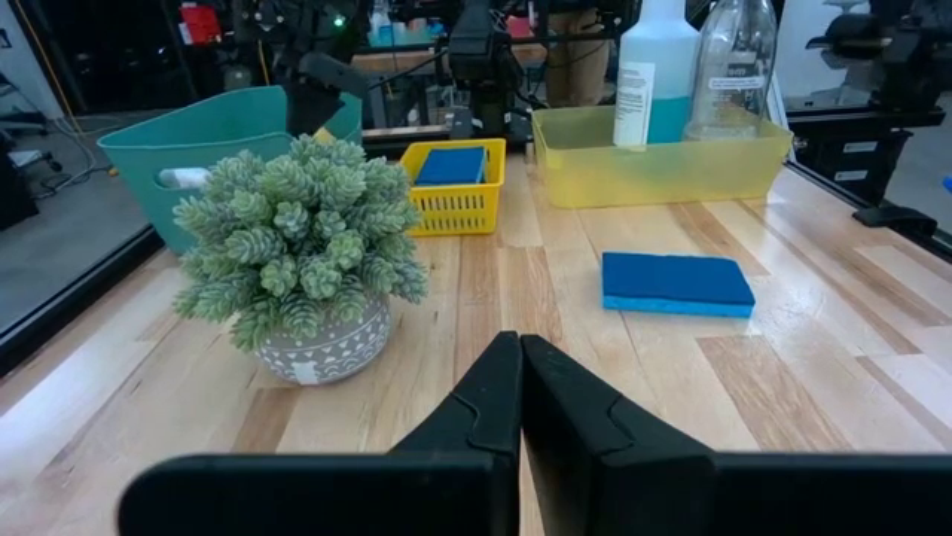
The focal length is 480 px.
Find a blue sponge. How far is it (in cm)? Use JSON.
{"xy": [656, 283], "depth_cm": 36.3}
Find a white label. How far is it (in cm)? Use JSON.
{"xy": [635, 73], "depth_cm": 54.1}
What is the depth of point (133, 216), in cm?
291.8
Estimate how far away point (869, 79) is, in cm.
71.9
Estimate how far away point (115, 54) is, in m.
4.398
